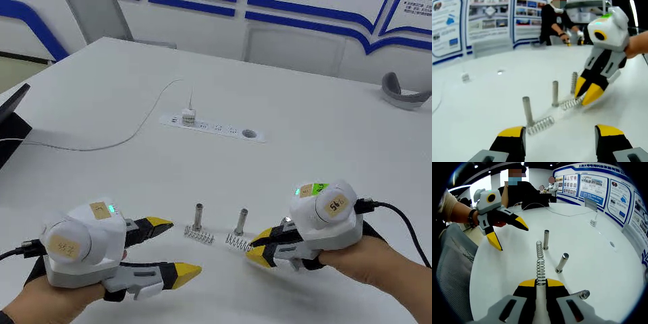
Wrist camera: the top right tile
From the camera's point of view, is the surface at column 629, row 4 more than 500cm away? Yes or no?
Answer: no
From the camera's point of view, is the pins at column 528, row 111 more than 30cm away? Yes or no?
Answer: no
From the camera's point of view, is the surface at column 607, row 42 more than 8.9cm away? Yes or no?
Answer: yes
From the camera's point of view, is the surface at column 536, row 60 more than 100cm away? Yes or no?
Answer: no
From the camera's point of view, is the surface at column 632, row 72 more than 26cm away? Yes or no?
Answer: yes
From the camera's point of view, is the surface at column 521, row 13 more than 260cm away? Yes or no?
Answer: no
